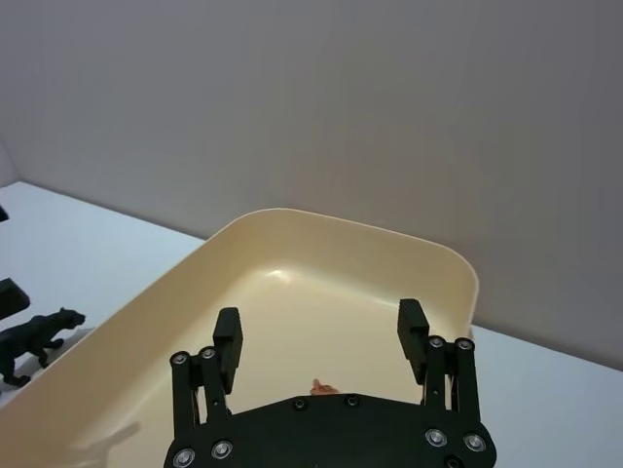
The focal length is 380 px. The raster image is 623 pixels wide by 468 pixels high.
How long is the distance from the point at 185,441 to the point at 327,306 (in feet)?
0.967

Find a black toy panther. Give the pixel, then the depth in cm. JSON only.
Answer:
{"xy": [34, 336], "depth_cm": 35.5}

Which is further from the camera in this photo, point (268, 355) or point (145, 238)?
point (145, 238)

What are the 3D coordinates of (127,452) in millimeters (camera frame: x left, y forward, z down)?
(141, 293, 168)

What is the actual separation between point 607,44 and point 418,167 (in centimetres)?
13.3

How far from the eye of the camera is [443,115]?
0.884ft

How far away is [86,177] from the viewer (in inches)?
23.33

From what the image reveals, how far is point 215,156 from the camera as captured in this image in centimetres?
41.9

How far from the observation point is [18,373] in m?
0.365

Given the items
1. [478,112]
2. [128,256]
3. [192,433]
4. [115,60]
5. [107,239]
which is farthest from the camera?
[107,239]

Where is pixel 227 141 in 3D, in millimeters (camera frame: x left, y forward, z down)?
(86, 397, -96)

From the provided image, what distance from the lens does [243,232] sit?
403 mm

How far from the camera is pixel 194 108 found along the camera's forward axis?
0.391m

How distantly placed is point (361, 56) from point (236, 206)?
0.777 ft

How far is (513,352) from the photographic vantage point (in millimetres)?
330

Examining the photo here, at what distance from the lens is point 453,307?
0.338 metres

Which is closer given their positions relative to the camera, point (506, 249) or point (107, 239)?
point (506, 249)

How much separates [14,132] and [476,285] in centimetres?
73.0
